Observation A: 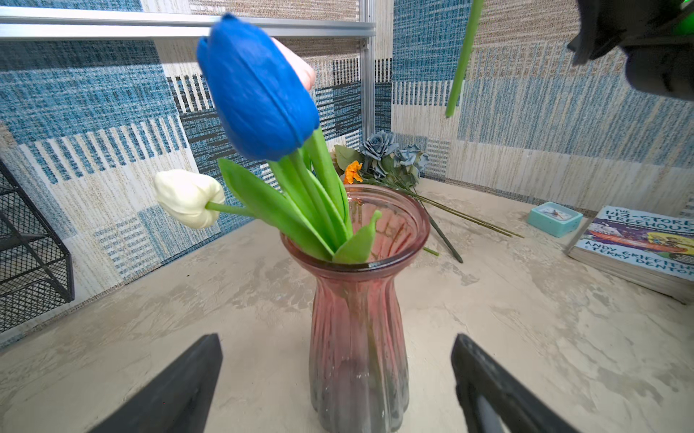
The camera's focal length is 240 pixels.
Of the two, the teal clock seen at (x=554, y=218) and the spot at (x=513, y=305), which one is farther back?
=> the teal clock seen at (x=554, y=218)
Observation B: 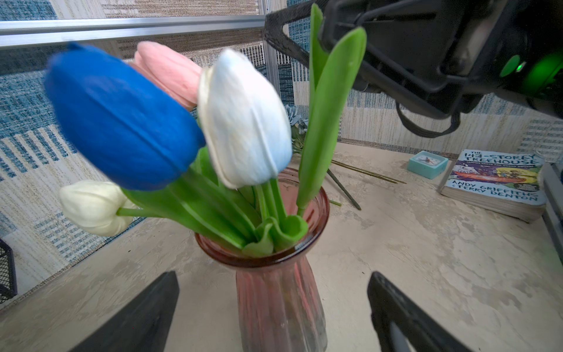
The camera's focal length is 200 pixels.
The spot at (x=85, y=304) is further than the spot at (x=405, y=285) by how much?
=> 48 mm
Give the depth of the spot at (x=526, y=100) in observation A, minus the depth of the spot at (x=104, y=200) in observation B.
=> 425 mm
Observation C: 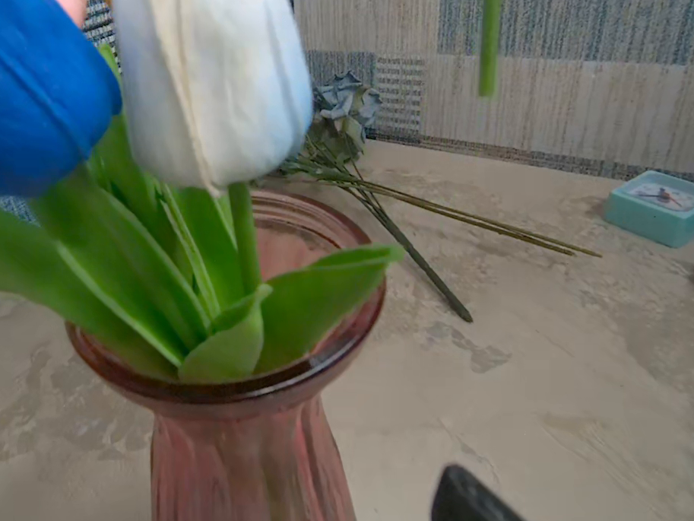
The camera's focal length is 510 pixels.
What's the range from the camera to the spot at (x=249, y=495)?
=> 172 mm
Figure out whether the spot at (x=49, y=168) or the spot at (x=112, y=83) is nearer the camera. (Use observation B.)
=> the spot at (x=112, y=83)
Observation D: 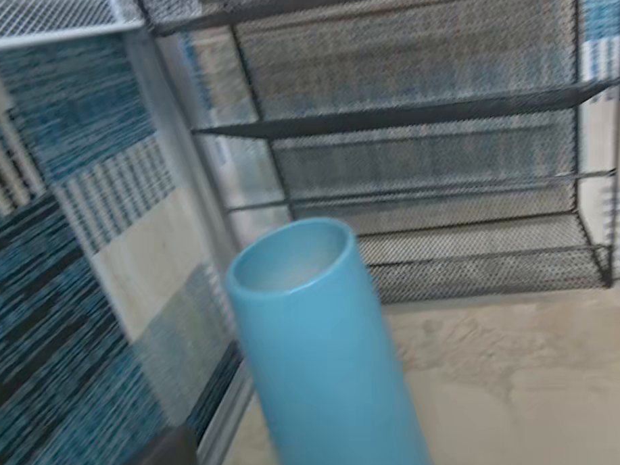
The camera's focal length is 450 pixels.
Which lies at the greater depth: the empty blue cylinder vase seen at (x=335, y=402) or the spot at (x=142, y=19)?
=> the spot at (x=142, y=19)
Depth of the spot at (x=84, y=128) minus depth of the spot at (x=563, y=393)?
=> 62 mm
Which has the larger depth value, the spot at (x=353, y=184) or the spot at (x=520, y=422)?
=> the spot at (x=353, y=184)
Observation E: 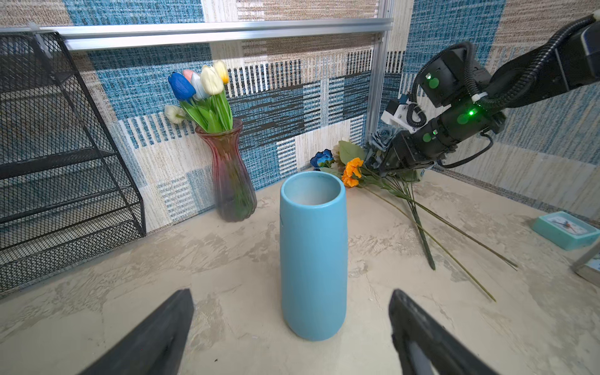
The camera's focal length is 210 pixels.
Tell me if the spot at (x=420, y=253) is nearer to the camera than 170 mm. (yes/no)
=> no
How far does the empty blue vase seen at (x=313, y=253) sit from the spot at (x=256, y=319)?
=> 188 mm
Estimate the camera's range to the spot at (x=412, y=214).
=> 497 mm
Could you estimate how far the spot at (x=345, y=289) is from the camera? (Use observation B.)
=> 297 mm
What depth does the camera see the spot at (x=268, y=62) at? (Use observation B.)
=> 775 mm
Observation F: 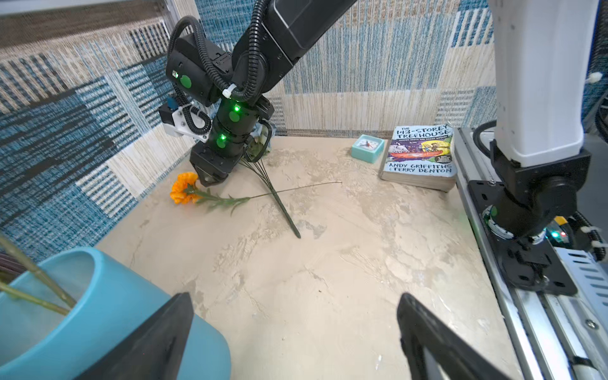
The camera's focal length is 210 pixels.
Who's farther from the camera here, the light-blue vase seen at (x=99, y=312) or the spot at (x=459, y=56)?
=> the spot at (x=459, y=56)
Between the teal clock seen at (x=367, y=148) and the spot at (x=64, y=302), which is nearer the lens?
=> the spot at (x=64, y=302)
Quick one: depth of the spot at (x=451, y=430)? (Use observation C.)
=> 392 mm
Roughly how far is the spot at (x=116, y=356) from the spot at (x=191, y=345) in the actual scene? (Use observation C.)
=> 21 mm
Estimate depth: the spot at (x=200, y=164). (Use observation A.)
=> 528 mm
